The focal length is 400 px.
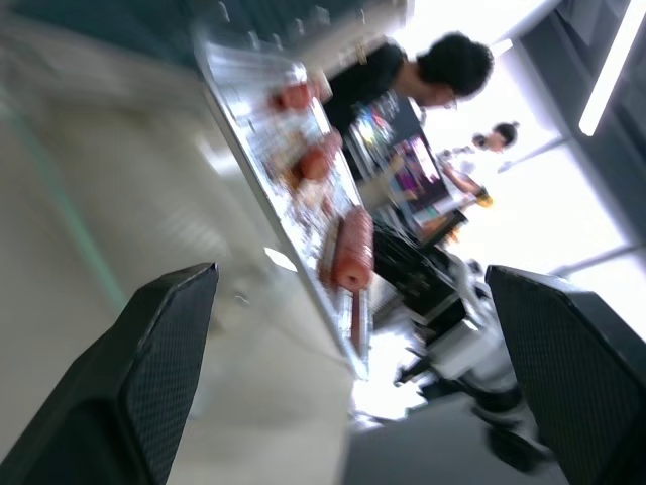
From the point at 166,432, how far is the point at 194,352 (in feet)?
0.064

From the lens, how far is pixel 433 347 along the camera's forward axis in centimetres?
29.6

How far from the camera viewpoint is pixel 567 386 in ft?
0.227

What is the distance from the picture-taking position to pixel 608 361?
61 millimetres

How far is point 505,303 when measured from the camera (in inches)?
3.67

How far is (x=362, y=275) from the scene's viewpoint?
0.762 feet

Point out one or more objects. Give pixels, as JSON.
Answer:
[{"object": "person", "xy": [424, 76]}]

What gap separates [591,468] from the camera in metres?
0.064

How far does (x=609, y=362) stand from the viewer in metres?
0.061

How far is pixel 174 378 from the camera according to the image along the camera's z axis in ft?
0.239

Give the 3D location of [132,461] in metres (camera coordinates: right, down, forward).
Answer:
(-0.029, 0.033, 0.060)

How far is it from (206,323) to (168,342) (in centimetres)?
2.6

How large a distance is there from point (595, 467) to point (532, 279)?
0.112 ft

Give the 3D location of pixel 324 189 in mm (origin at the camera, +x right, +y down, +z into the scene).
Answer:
(1, -39, 282)
